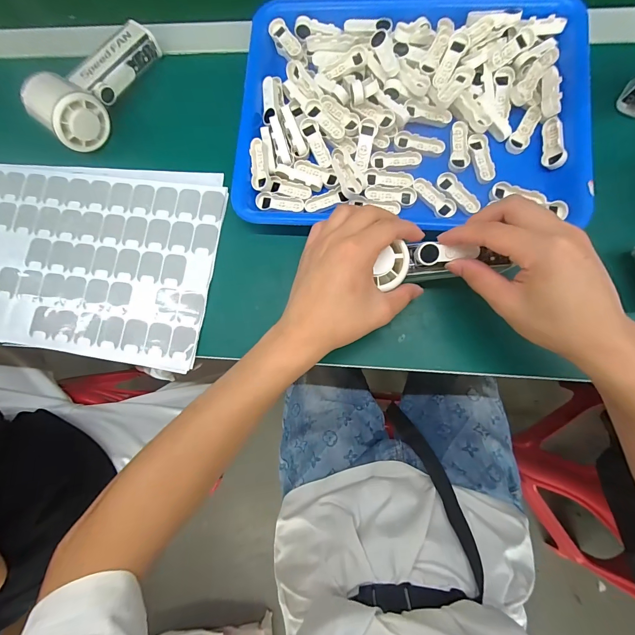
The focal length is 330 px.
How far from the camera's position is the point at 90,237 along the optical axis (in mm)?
359

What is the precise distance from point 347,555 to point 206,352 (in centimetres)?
28.8

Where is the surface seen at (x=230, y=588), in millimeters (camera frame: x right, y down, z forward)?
(-259, 803, 974)

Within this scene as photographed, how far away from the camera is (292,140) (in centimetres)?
33.7

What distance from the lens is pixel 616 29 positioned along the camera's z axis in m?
0.35

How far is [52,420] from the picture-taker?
51.6 cm

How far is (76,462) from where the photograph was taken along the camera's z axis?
0.48 meters

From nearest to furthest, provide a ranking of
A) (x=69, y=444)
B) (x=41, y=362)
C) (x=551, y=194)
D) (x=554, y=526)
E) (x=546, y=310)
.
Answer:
1. (x=546, y=310)
2. (x=551, y=194)
3. (x=69, y=444)
4. (x=41, y=362)
5. (x=554, y=526)

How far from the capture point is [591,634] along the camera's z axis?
836mm

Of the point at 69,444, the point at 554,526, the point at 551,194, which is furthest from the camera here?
the point at 554,526

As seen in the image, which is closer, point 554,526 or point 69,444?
point 69,444

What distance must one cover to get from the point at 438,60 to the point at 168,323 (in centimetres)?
37.4

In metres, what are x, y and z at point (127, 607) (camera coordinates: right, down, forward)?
(-0.117, 0.179, 0.202)

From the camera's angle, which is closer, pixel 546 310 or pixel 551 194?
pixel 546 310

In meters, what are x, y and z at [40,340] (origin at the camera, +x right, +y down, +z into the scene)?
(-0.292, 0.024, 0.346)

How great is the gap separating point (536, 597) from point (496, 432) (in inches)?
30.98

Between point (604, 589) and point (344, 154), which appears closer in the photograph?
point (344, 154)

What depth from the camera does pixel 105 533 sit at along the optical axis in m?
0.22

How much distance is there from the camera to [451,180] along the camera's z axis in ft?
1.07

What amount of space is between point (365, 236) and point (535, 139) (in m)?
0.23

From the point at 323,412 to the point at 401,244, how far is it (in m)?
0.31

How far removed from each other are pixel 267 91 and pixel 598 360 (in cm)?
38.2

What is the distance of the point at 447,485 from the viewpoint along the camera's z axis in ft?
1.41
